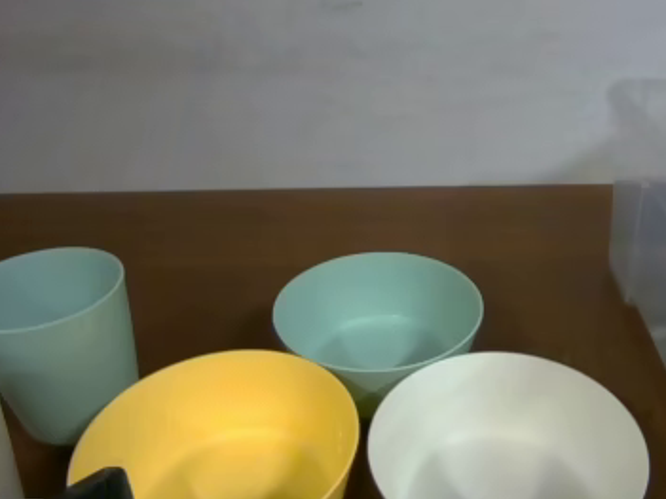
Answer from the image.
Camera distance of the spot at pixel [454, 158]? A rough figure will do. Use a full sentence.
From where the picture was taken, the spot at pixel [454, 158] is about 60 centimetres away.
Compute the norm of the vector from the spot at pixel [200, 164] to the spot at pixel [454, 158]. A rough figure will do. Use a full sentence.
The distance of the spot at pixel [200, 164] from the spot at pixel [454, 158] is about 25 centimetres.
distance camera the spot at pixel [29, 120]
A rough figure will do. Use a full sentence.
The scene depth at the spot at pixel [29, 120] is 63 centimetres.
Which is the more distant of the spot at pixel [188, 61] and the spot at pixel [556, 270]? Use a full sentence.
Ranking the spot at pixel [188, 61] and the spot at pixel [556, 270] by depth, the farther comes out as the spot at pixel [188, 61].
